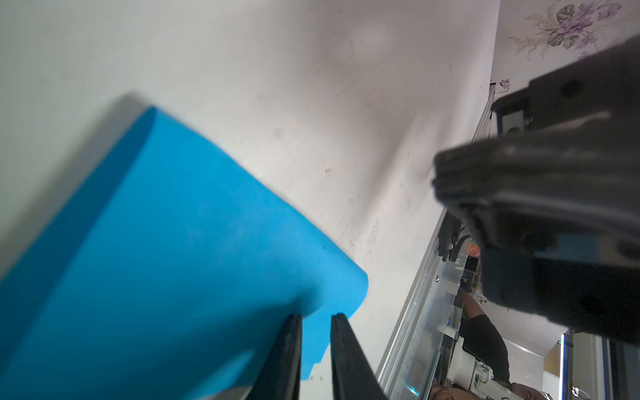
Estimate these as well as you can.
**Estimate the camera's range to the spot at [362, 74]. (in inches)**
It's roughly 3.9 in from the lens.

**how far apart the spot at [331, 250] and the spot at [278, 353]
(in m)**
About 0.049 m.

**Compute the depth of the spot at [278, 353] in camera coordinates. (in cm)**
I'd say 7.1 cm.

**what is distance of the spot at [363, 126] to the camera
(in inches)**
Roughly 4.2 in.

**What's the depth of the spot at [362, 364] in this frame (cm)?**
Depth: 6.7 cm.

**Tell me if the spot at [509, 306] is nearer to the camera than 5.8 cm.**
no

